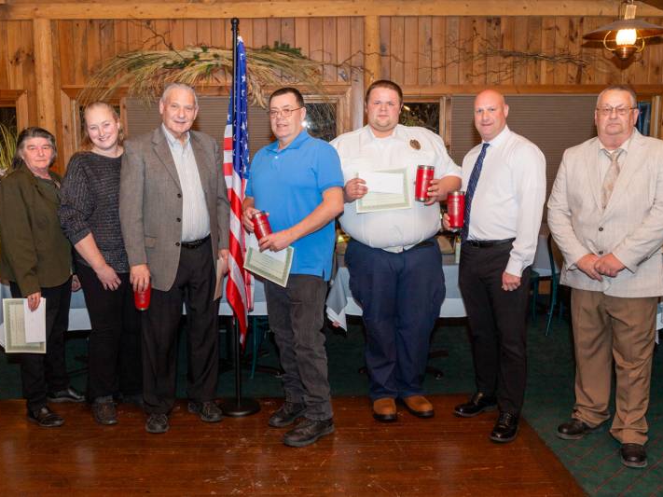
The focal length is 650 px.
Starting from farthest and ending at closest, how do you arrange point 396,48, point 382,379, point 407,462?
point 396,48
point 382,379
point 407,462

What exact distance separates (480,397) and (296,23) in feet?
15.6

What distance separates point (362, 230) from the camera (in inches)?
129

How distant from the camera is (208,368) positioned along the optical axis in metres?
3.41

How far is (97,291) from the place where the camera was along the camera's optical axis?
3.26 metres

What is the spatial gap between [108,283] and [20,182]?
2.17 ft

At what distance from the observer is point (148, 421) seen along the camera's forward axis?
3290 millimetres

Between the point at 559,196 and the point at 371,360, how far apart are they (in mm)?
1270

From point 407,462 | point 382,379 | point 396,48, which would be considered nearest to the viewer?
point 407,462

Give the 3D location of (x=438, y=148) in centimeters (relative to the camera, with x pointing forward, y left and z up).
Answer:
(338, -55, 52)

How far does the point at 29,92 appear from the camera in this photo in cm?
698

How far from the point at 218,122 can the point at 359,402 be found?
422 cm

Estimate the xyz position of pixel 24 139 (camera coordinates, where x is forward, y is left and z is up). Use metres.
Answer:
(3.27, 1.54, 0.55)

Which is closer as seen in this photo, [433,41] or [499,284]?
[499,284]

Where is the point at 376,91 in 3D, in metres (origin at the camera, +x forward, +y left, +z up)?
(3.20, -0.22, 0.77)

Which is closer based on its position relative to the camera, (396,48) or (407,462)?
(407,462)

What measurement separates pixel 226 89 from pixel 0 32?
2460 mm

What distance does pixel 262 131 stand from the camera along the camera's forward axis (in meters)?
7.08

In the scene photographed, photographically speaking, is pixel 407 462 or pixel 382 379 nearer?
pixel 407 462

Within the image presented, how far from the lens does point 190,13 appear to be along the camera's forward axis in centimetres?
679

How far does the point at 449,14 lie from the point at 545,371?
4.06 meters

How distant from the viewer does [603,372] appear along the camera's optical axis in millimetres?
3227

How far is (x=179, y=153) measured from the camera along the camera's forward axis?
10.5 ft
